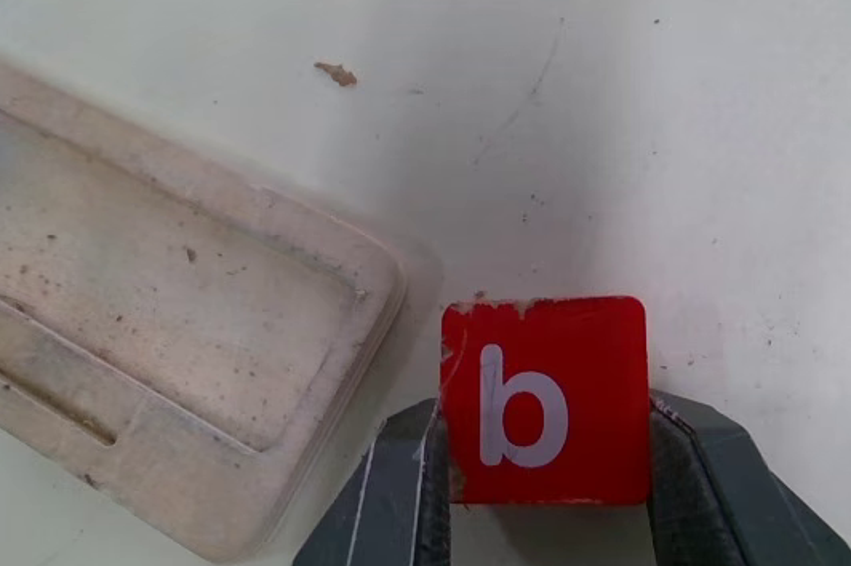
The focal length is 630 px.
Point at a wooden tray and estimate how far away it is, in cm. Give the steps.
Location: (184, 323)
Endpoints: (42, 453), (200, 158)
Apparent span = √((200 − 42)² + (453 − 158)²) = 335 px
True span ≈ 6.3 cm
Distance = focal length × true span / apparent span = 630 × 6.3 / 335 = 11.8 cm
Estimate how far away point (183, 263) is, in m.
0.120
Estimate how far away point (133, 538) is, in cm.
11.3
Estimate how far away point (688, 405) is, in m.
0.091
